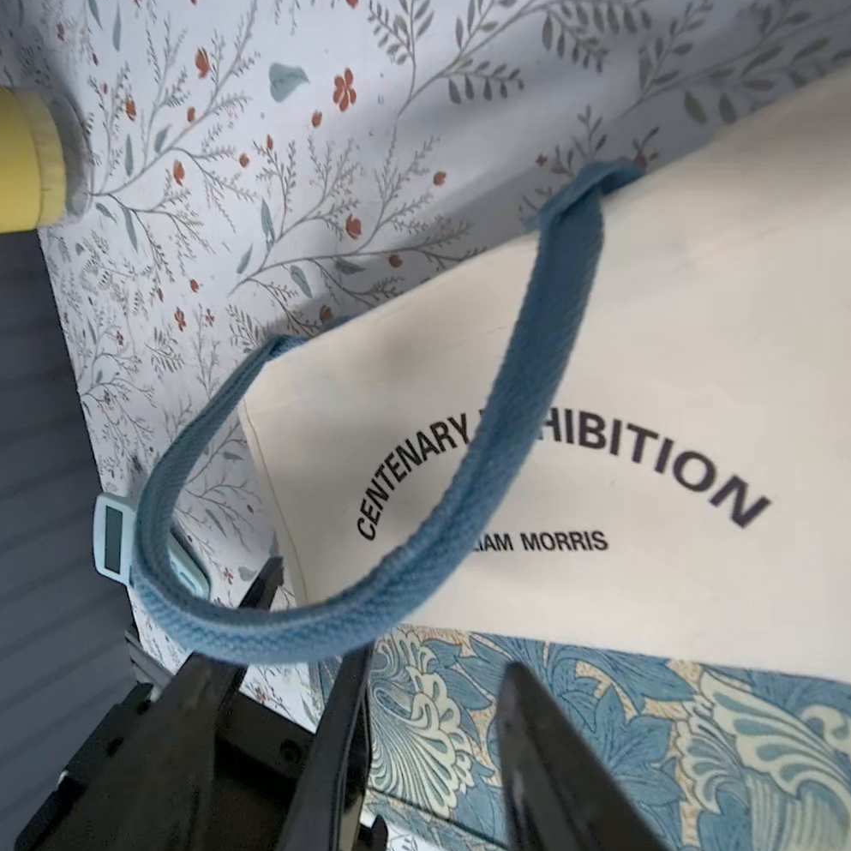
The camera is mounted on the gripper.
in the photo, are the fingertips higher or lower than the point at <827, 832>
Higher
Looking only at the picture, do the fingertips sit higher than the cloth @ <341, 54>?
No
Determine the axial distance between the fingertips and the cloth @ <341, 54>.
24.3 cm
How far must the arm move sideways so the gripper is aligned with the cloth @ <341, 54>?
Left 1.1 cm
